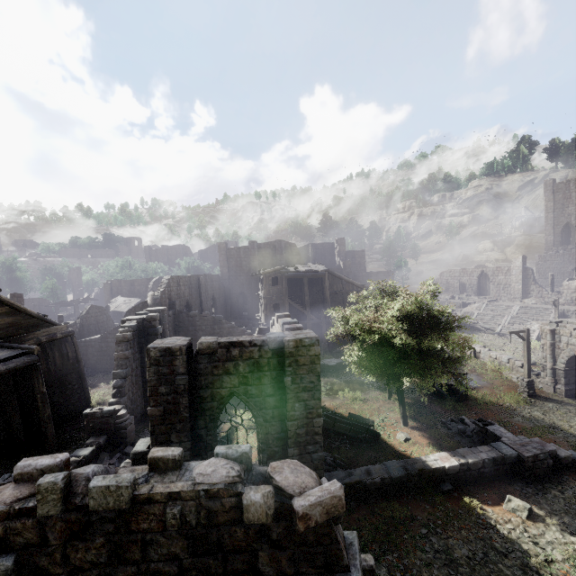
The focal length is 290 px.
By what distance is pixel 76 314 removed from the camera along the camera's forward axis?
4559cm

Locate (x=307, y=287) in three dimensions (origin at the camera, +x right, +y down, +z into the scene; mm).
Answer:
(2064, -48, 30719)

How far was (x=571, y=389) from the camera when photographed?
65.5ft

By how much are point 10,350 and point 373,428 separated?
18803 millimetres

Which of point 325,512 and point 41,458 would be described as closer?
point 325,512

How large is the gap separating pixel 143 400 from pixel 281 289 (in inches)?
639

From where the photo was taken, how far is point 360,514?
419 inches

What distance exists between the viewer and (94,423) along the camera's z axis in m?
14.2

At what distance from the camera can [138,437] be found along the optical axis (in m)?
16.0

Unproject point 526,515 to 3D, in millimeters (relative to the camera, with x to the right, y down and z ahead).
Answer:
(8563, 8143, 10320)

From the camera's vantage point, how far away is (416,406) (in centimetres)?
1872

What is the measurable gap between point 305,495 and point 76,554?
3093 millimetres

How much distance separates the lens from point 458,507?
35.8 ft

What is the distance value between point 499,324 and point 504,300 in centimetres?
757

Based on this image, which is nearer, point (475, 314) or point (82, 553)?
point (82, 553)

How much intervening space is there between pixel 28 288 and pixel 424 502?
8230 centimetres

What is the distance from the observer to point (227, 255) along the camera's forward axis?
45.9 m

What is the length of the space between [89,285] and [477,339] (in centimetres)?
8815

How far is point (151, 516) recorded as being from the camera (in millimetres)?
3846

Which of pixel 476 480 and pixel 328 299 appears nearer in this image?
pixel 476 480

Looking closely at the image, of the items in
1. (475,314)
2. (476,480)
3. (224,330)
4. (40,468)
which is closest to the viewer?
(40,468)

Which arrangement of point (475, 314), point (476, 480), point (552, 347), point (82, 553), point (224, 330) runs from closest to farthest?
point (82, 553) → point (476, 480) → point (552, 347) → point (224, 330) → point (475, 314)

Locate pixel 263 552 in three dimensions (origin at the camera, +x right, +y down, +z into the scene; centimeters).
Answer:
(-34, 366, 399)
